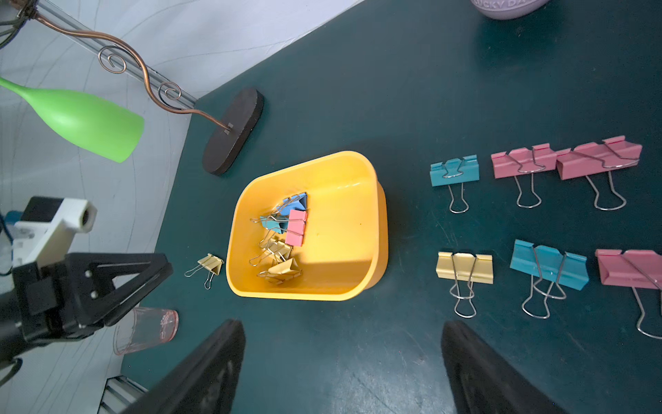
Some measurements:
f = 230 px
A robot computes the horizontal offset from the blue clip @ (456, 167) to the pink binder clip @ (591, 158) in image pixels, with x increasing rightward. Is that offset positive or negative?
Answer: positive
After turning the printed photo 360 degrees, which side of the blue clip @ (456, 167) is the pink binder clip @ (591, 158) on, left or right?
Answer: right
